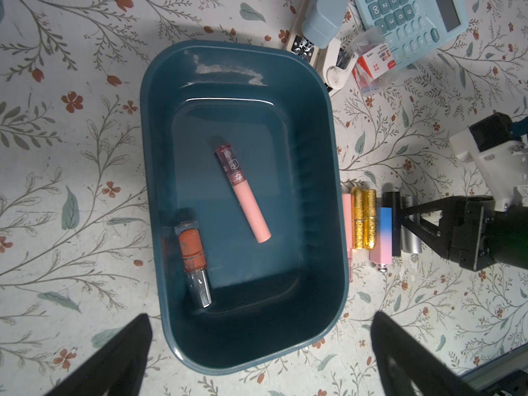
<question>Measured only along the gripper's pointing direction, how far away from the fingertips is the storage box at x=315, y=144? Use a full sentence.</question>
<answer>Counting only the direction the gripper points, the storage box is ahead of the jaw tips by 17.1 cm.</answer>
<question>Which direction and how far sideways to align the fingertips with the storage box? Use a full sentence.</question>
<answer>The lateral offset of the storage box from the gripper fingertips is 6.0 cm to the right.</answer>
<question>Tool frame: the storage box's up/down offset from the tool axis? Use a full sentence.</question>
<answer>Aligning the fingers with the storage box, as seen in the wrist camera, takes a vertical move of 3.0 cm up.</answer>
